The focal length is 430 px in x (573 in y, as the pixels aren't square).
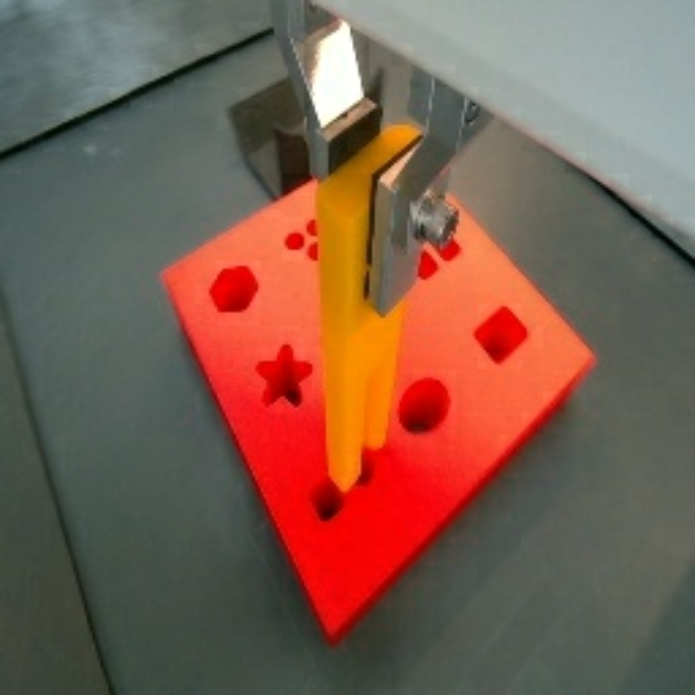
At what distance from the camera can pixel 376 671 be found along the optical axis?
0.847 ft

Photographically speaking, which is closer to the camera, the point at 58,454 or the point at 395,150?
the point at 395,150

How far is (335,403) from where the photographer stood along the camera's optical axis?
177 millimetres

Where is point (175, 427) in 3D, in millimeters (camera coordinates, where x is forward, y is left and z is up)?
(324, 125, -44)

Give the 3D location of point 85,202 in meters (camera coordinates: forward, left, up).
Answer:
(0.425, 0.256, 0.112)

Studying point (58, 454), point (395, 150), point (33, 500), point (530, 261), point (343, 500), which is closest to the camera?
point (395, 150)

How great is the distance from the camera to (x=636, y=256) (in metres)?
0.404

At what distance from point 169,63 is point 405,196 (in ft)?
1.678

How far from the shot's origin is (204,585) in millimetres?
278

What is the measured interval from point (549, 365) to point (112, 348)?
1.118 feet

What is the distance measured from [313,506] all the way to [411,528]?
5.8cm

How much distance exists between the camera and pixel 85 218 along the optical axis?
0.416 m

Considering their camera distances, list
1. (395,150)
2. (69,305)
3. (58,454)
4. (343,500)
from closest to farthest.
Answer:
(395,150), (343,500), (58,454), (69,305)

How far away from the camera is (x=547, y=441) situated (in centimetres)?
32.3

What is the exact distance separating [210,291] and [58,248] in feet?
0.628

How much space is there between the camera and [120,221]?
41.4 centimetres

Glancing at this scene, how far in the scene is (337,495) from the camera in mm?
267

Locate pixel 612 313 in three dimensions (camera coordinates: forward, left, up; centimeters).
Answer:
(37.5, -24.3, 2.5)

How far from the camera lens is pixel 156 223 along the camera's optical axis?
0.413 metres

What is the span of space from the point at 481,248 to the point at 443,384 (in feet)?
0.340

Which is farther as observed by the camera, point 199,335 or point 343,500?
point 199,335

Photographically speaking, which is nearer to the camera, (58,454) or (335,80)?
(335,80)

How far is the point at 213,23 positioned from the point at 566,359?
1.630 feet
